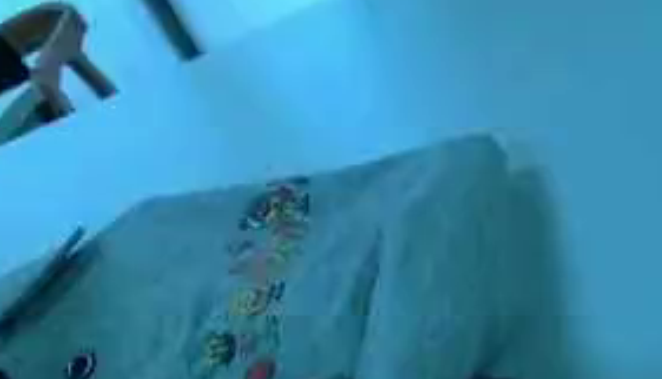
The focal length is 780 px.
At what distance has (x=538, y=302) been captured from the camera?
0.224m

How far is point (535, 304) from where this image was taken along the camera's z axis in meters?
0.224

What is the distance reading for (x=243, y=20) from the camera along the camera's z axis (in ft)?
5.165

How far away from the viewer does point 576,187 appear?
25.4cm

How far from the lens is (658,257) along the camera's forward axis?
0.697ft

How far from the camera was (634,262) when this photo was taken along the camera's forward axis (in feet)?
0.707

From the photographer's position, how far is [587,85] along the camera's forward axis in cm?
30.1

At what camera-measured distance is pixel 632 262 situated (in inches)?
8.50

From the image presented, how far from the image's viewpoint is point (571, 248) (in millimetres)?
232
